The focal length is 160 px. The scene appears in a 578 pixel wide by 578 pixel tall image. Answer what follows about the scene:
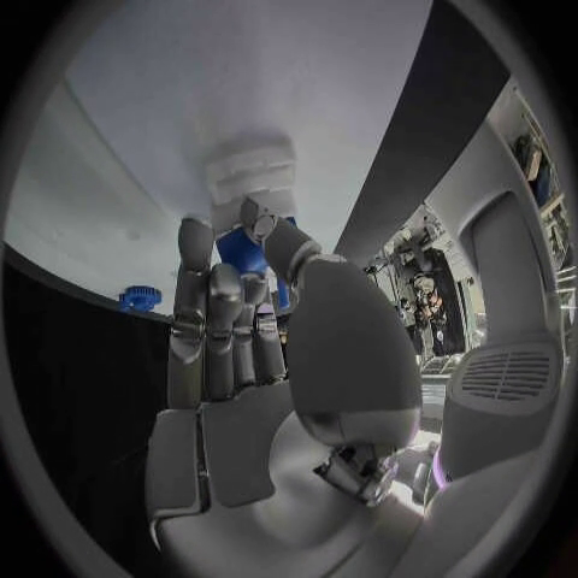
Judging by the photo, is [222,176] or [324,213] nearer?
[222,176]

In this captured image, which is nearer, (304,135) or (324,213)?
(304,135)

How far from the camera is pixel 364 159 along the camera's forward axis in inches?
3.93

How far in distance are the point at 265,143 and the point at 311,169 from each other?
38mm

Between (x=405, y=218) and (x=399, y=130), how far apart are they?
139 mm

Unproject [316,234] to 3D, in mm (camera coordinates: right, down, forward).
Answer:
(37, -50, 183)

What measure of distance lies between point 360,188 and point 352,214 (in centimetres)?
4.3

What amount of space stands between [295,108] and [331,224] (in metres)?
0.115

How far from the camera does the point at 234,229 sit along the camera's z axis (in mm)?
129

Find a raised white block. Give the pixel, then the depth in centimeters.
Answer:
[253,176], 10.1 centimeters

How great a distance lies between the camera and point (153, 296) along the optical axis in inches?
8.03

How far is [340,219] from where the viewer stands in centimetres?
16.5

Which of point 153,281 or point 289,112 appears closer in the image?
point 289,112

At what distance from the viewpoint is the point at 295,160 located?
8.9cm

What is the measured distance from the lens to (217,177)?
0.093m

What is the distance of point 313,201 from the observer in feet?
0.441

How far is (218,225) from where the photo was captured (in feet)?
0.438

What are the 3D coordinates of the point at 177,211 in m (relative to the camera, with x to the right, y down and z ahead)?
(-0.084, -0.049, 0.107)
